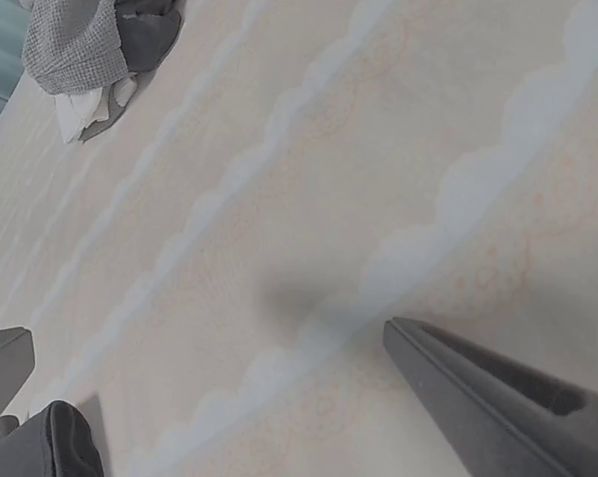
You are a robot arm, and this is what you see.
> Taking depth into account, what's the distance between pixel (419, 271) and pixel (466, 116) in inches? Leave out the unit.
1.8
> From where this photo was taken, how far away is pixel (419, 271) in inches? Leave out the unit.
4.3
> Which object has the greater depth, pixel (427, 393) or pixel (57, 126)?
pixel (57, 126)
